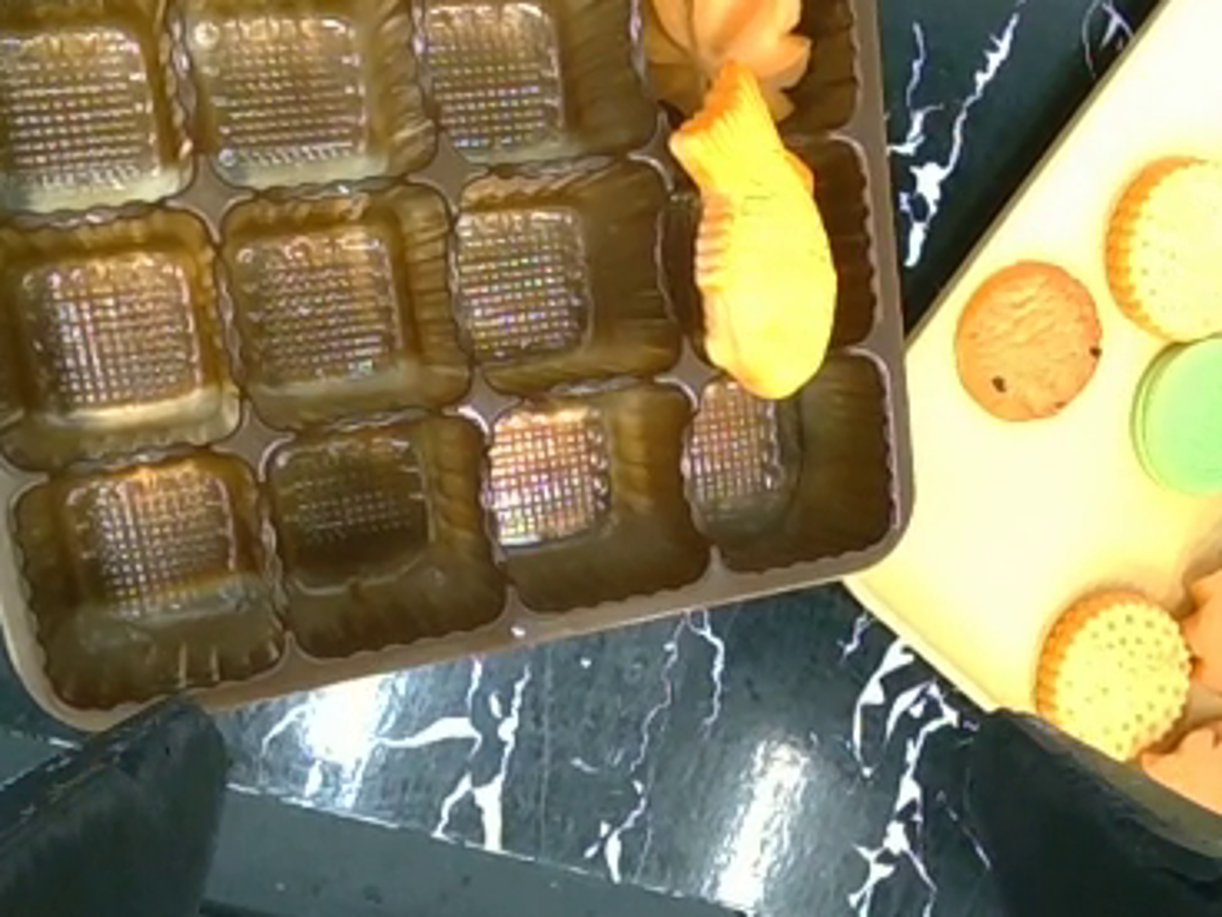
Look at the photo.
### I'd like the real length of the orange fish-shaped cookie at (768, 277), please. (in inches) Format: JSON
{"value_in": 2.5}

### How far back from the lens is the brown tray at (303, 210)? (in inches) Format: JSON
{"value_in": 10.5}

